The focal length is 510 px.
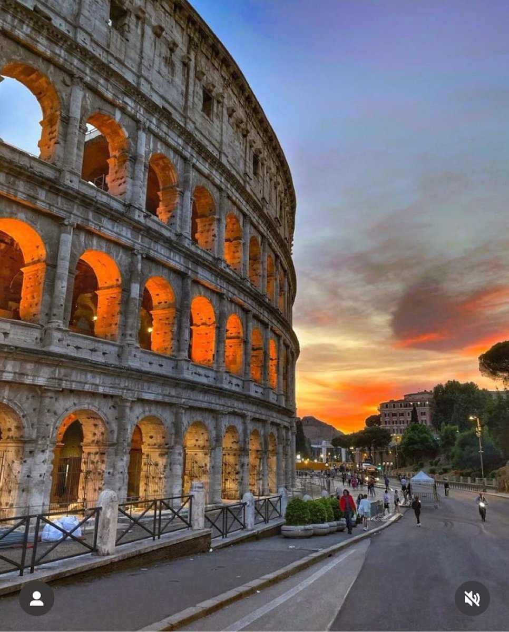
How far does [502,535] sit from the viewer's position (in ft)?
64.5

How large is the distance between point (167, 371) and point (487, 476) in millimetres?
59692

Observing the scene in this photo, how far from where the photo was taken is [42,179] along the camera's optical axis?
15328mm

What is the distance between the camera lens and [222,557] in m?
11.8

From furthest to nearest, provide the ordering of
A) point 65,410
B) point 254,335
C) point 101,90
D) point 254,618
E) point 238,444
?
point 254,335, point 238,444, point 101,90, point 65,410, point 254,618

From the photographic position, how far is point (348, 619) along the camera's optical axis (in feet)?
23.2

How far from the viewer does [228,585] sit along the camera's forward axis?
8.78m

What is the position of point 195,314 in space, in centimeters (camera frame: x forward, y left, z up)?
(2378, 276, 6)

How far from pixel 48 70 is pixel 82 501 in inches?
552

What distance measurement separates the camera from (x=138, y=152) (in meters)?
19.7

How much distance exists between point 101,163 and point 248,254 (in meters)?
9.39

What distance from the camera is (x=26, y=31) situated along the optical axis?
15.9 meters

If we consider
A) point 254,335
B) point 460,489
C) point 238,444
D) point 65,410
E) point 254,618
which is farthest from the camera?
point 460,489

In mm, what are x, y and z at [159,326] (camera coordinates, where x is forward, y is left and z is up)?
(20812, 3891, -423)

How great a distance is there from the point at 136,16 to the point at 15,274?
470 inches

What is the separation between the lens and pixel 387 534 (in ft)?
66.7

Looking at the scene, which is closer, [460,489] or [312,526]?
[312,526]

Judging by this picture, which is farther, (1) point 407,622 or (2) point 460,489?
(2) point 460,489

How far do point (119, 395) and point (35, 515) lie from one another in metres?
9.10

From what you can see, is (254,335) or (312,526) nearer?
(312,526)

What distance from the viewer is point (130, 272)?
18.6 metres

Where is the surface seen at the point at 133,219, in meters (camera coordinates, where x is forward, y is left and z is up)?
(18.31, 4.38, 3.50)

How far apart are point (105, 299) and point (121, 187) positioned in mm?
4322
